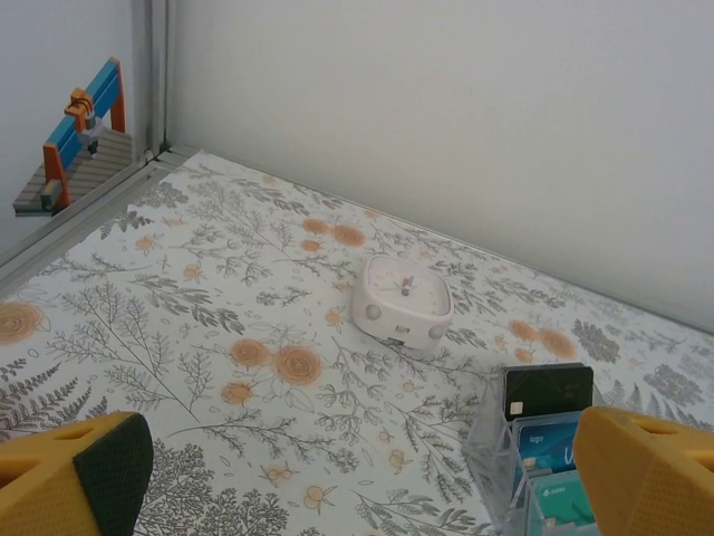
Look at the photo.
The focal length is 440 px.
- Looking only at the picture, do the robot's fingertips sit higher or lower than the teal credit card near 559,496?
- The robot's fingertips are higher in the picture.
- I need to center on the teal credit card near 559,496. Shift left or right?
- To grasp the teal credit card near 559,496, the jaws have to slide right.
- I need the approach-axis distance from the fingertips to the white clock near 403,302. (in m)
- Projected onto the approach axis, the distance from the fingertips to the white clock near 403,302 comes to 0.283 m.
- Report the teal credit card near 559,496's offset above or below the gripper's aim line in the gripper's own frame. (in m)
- For the arm to point straight at the teal credit card near 559,496, its up/down shift in the gripper's own frame is 0.191 m down.
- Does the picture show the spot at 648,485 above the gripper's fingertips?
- No.
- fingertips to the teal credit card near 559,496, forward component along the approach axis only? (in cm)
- For the fingertips to be even with the teal credit card near 559,496, the arm must advance 13.0 cm.
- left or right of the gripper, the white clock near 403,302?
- Relative to the gripper, the white clock near 403,302 is on the right.
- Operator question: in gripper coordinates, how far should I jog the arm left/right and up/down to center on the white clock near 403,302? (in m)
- To center the white clock near 403,302 on the tool axis, the gripper moves 0.042 m right and 0.129 m down.
